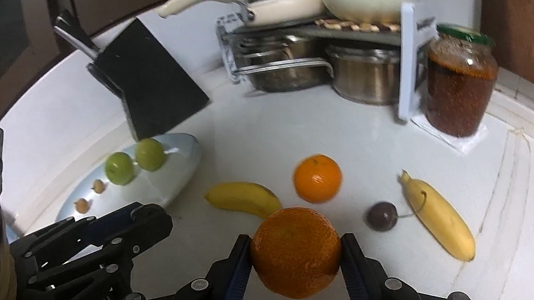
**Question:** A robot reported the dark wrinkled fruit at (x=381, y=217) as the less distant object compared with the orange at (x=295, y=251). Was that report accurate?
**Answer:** no

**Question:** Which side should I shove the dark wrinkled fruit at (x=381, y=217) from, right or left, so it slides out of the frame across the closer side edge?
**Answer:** left

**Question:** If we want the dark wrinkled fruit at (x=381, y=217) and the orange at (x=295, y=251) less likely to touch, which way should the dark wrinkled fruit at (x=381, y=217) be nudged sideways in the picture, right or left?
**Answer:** right

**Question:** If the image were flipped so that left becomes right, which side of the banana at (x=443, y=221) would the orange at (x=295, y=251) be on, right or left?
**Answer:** right

